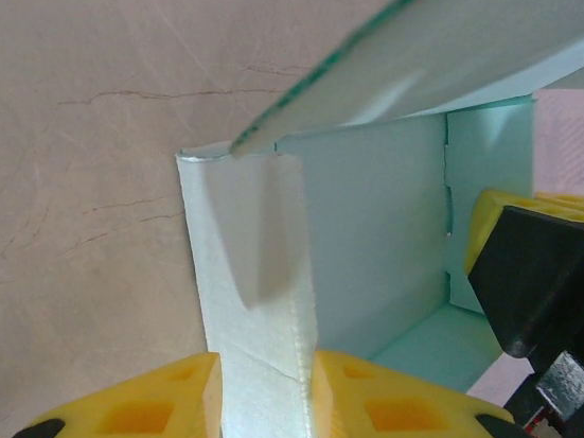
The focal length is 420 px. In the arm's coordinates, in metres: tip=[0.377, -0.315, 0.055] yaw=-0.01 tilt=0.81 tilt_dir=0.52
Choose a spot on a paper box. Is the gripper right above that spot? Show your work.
Paper box: pixel (329, 220)
Going straight down, the gripper lands at: (183, 332)
Gap right in the picture: about 0.059 m
Gap up in the picture: about 0.029 m
Picture right, in the arm's axes = (cos(yaw), sin(yaw)) = (cos(-0.01), sin(-0.01)) = (1.000, -0.010)
Picture up, in the arm's axes = (-sin(yaw), cos(yaw)) = (0.010, 1.000)
Move = gap right * picture right + gap up * picture up = 0.059 * (1.000, -0.010) + 0.029 * (0.010, 1.000) = (0.059, 0.028) m
New position = tip + move = (0.377, -0.315) + (0.059, 0.028) = (0.436, -0.287) m
Length of the move = sqrt(0.059^2 + 0.028^2) = 0.065 m
Lined up (within 0.02 m)? 0.065 >= 0.02, so no
